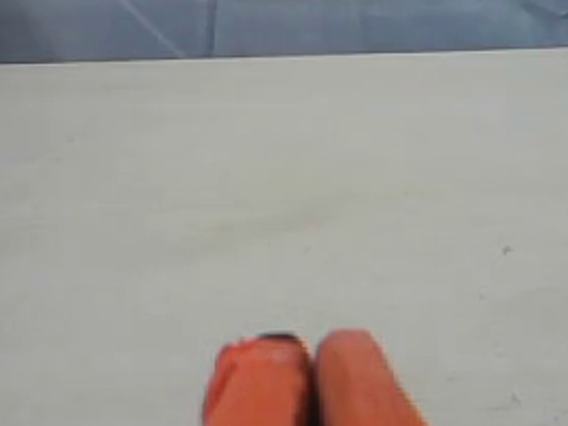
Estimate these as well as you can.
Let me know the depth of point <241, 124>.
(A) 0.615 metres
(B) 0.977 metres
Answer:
(A) 0.615 metres
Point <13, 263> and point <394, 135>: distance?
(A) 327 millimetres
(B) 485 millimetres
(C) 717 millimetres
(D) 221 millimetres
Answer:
(D) 221 millimetres
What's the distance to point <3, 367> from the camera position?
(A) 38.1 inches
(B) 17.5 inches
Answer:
(B) 17.5 inches
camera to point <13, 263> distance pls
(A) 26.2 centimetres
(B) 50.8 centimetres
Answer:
(B) 50.8 centimetres
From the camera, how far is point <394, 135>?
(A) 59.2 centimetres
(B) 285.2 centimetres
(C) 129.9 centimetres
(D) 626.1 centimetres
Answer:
(A) 59.2 centimetres
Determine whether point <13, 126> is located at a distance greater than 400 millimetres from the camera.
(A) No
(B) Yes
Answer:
(B) Yes
